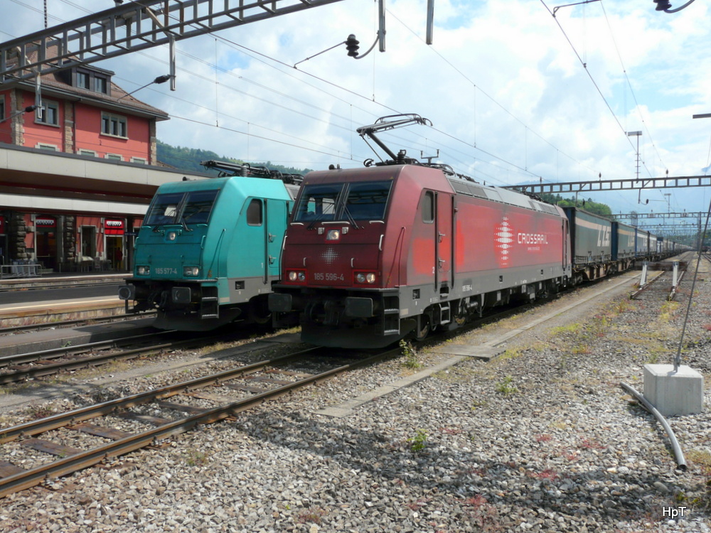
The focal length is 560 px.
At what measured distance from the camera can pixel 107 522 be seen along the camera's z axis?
4.11 meters

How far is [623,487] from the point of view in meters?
4.61

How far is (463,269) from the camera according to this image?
11.4m

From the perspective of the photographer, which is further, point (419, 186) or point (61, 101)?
point (61, 101)

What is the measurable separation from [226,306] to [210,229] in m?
1.68

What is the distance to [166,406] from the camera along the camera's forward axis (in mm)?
6926

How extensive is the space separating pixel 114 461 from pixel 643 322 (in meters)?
12.8

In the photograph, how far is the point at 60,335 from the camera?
11.1 meters

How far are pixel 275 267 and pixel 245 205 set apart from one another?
1598 mm

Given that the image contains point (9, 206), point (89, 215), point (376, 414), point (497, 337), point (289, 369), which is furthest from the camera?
point (89, 215)

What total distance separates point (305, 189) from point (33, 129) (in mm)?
30653

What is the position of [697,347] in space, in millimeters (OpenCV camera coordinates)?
(6490, 1530, 10641)

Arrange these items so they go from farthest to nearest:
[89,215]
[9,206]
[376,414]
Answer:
[89,215] > [9,206] > [376,414]

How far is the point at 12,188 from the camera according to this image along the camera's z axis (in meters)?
25.7

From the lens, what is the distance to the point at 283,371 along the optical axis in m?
8.75

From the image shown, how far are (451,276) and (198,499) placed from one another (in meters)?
7.28

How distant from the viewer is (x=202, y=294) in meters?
10.7

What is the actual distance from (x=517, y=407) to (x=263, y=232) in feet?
22.3

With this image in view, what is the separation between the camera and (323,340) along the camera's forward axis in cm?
972

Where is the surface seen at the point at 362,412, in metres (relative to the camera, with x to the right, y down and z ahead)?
(0.08, 1.73, 6.63)

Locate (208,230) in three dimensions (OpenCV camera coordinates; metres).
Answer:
(-2.82, -0.69, 10.77)

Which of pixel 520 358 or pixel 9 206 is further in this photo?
pixel 9 206
